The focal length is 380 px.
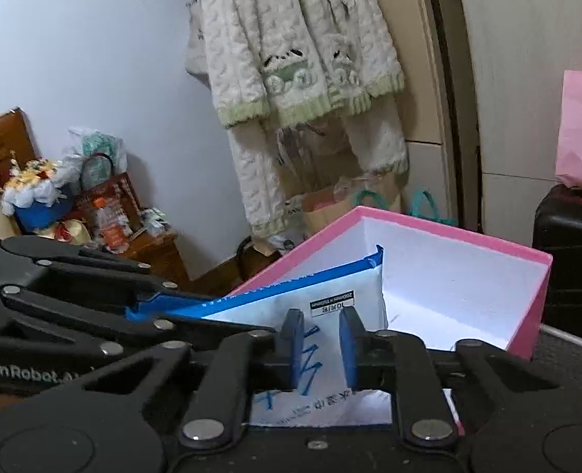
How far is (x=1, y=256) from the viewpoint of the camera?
14.2 centimetres

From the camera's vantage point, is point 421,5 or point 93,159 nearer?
point 421,5

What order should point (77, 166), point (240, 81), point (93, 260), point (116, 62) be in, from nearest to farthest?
point (93, 260) → point (240, 81) → point (77, 166) → point (116, 62)

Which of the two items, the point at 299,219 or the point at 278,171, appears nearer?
the point at 278,171

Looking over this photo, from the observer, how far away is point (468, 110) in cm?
103.6

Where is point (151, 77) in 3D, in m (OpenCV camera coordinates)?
(-0.540, -0.604, 1.328)

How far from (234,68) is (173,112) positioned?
66.3 centimetres

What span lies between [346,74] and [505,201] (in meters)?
0.581

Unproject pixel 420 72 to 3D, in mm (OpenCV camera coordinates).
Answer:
(398, -513, 1084)

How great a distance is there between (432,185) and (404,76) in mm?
407

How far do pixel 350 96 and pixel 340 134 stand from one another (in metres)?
0.339

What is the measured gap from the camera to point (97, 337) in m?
0.105

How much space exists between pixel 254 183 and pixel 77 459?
1.025m

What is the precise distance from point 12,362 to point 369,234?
362 mm

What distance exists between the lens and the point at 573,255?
2.243 feet

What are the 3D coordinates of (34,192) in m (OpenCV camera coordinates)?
(-0.769, -0.126, 0.969)

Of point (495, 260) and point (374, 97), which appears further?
point (374, 97)

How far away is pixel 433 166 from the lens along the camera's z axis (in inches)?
48.28

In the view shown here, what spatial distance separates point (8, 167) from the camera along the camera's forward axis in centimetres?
103.3

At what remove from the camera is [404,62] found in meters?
1.103

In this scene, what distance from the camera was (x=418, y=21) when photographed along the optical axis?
0.988 metres

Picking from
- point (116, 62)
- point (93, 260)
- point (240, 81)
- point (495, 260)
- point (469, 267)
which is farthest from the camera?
point (116, 62)

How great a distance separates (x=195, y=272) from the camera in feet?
5.441
